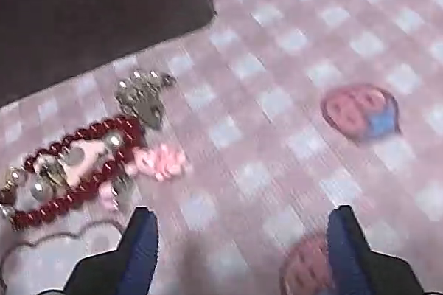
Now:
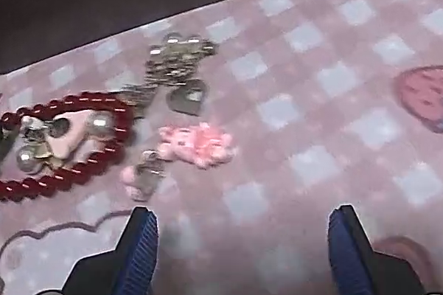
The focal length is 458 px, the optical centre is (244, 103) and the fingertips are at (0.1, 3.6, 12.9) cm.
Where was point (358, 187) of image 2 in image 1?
[289, 193]
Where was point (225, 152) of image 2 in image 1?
[180, 168]
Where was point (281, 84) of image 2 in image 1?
[228, 108]
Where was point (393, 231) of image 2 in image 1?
[318, 229]
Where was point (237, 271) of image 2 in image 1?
[193, 269]
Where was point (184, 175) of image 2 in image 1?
[148, 188]
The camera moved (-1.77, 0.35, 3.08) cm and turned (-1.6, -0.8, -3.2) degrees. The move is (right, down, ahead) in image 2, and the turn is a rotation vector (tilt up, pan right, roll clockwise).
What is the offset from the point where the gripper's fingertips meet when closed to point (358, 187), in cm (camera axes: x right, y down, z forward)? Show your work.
Match in image 1: (289, 193)
Lens distortion: small
With the camera's turn undone = (289, 193) rotated by (1.6, 0.8, 3.2) degrees = (290, 182)
Shift in x = 290 - 358 = -68 px
Pixels from centre = 290 - 244 = 46 px
Depth = (focal length × move right - pixels from centre × move ahead) / shift = (458 × (-1.77) - 46 × 3.08) / (-68) = (-810.66 - 141.68) / (-68) = -952.34 / (-68) = 14.0 cm
Right of the camera ≈ 3.6 cm
Down from the camera ≈ 2.7 cm
Offset = (right, down, depth) - fingertips = (3.6, 2.7, 14.0) - (0.1, 3.6, 12.9) = (3.5, -0.9, 1.1) cm
Between the fingers? maybe
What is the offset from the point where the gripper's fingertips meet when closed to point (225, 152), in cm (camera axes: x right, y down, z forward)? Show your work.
Match in image 1: (180, 168)
Lens distortion: small
With the camera's turn undone = (180, 168) rotated by (1.6, 0.8, 3.2) degrees = (184, 151)
Shift in x = 184 - 225 = -41 px
Pixels from centre = 184 - 244 = -60 px
Depth = (focal length × move right - pixels from centre × move ahead) / shift = (458 × (-1.77) - (-60) × 3.08) / (-41) = (-810.66 - (-184.8)) / (-41) = -625.86 / (-41) = 15.3 cm
Right of the camera = (x - centre x) × depth / focal length = (225 - 244) × 15.3 / 458 = -0.6 cm
Down from the camera = (y - centre y) × depth / focal length = (152 - 103) × 15.3 / 458 = 1.6 cm
Offset = (right, down, depth) - fingertips = (-0.6, 1.6, 15.3) - (0.1, 3.6, 12.9) = (-0.7, -2.0, 2.4) cm
Between the fingers? no
